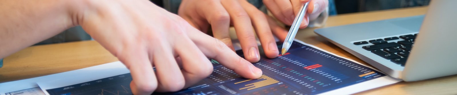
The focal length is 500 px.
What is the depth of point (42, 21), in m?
0.609
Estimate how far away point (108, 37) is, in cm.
58.7
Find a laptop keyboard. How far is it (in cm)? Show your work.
Pixel: (391, 48)
Opposite edges: (354, 44), (412, 47)
Size in the image = sqrt((412 - 354)^2 + (47 - 44)^2) = 58 px
Actual size: about 8.5 cm
Depth = focal length * actual size / size in the image = 500 * 8.5 / 58 = 73.3 cm
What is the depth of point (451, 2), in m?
0.566
